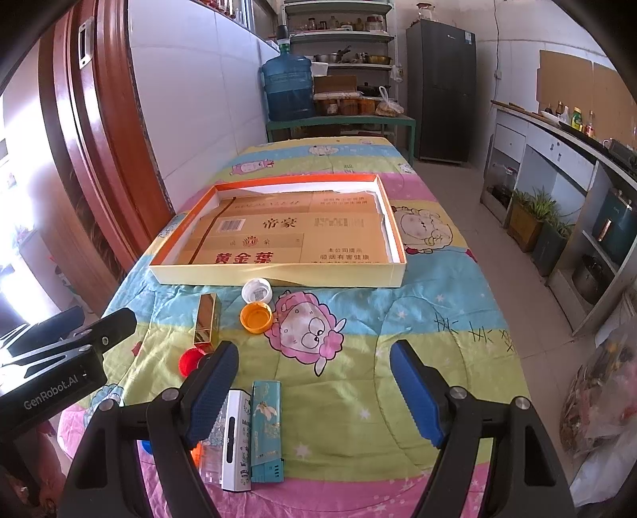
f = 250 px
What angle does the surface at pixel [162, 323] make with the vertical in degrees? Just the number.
90
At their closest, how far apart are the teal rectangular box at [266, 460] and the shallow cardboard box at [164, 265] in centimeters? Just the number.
10.4
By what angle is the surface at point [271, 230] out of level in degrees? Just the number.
6
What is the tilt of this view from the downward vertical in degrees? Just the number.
50
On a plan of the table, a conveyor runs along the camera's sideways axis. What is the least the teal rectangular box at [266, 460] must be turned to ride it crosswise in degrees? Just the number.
0
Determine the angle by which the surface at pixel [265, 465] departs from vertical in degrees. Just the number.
85
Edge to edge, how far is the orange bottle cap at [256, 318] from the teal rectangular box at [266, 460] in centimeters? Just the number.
5.1
